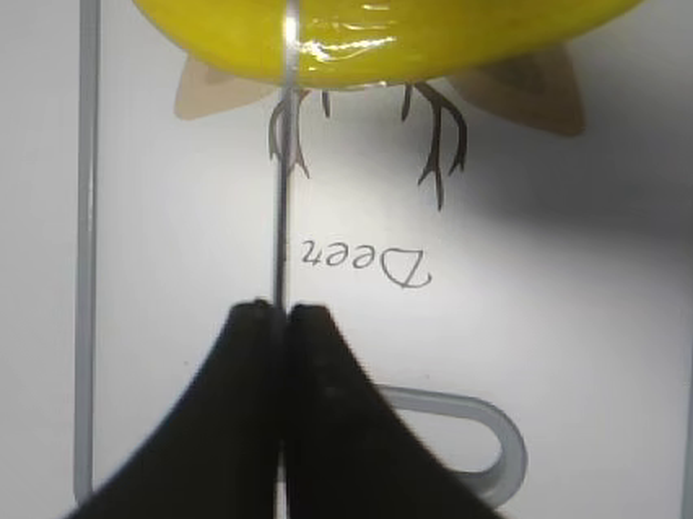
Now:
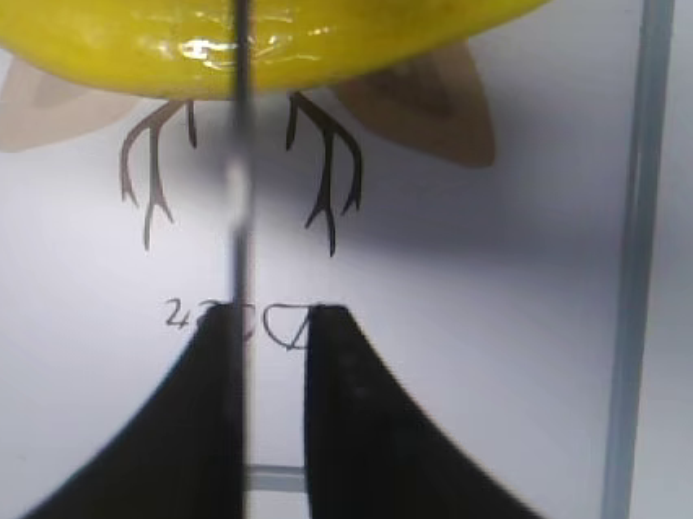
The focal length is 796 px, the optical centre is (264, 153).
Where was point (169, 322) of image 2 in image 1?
[305, 260]
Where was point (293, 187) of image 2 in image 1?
[408, 152]
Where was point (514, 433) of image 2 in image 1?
[602, 372]
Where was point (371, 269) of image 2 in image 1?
[473, 222]
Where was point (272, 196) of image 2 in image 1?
[390, 158]
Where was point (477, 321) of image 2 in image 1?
[567, 270]
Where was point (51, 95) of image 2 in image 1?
[218, 76]
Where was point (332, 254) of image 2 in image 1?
[440, 208]
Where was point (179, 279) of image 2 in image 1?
[313, 225]
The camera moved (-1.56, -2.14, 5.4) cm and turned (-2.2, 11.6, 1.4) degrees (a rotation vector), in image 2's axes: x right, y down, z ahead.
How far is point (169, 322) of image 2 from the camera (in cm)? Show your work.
Match in image 1: (305, 260)
Lens distortion: small
With the camera's turn undone = (305, 260) rotated by (2.2, -11.6, -1.4) degrees = (145, 231)
Parallax in y = 231 - 322 = -91 px
Pixels from centre = 231 - 153 = 78 px
Depth = (focal length × move down - pixels from centre × move ahead) / parallax = (796 × (-2.14) - 78 × 5.4) / (-91) = (-1703.44 - 421.2) / (-91) = -2124.64 / (-91) = 23.3 cm
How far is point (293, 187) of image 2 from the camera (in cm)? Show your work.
Match in image 1: (408, 152)
Lens distortion: small
With the camera's turn undone = (408, 152) rotated by (2.2, -11.6, -1.4) degrees = (245, 120)
Parallax in y = 120 - 187 = -67 px
Pixels from centre = 120 - 153 = -33 px
Depth = (focal length × move down - pixels from centre × move ahead) / parallax = (796 × (-2.14) - (-33) × 5.4) / (-67) = (-1703.44 - (-178.2)) / (-67) = -1525.24 / (-67) = 22.8 cm
